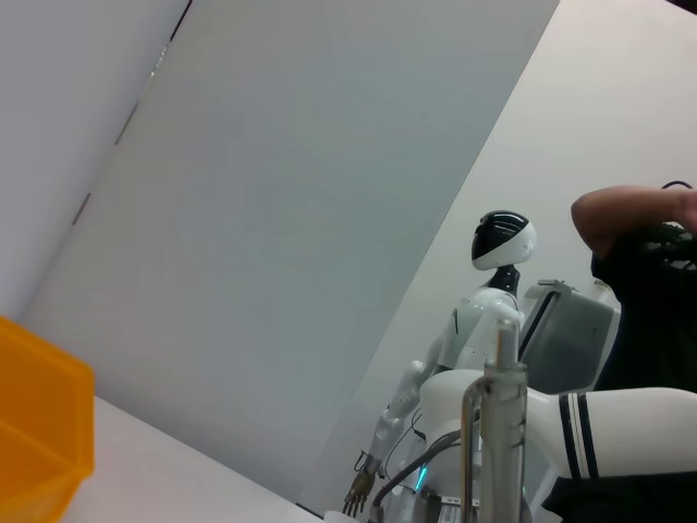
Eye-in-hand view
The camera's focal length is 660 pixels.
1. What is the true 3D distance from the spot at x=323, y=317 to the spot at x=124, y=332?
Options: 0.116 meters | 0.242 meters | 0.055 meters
0.242 meters
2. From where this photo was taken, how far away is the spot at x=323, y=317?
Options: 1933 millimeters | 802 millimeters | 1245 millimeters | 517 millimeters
802 millimeters
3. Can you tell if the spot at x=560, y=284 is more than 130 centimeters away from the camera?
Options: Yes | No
Yes
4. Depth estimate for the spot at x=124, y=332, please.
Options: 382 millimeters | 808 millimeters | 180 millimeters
808 millimeters
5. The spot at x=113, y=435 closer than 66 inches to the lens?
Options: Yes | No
Yes
